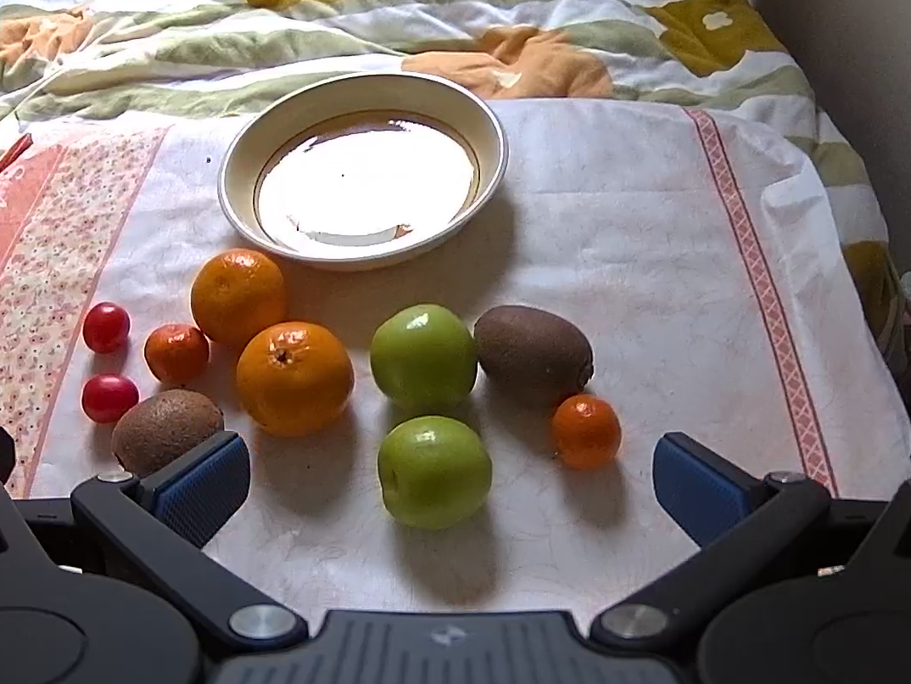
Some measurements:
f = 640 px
Query: Measure the white bowl near column 396, row 166 to the green apple near column 434, row 469, straight line. (in meters) Roughly is fine. Number only.
Result: 0.25
Query: What does the green apple near column 434, row 469 measure across? (in meters) Roughly is fine. Number only.
Result: 0.05
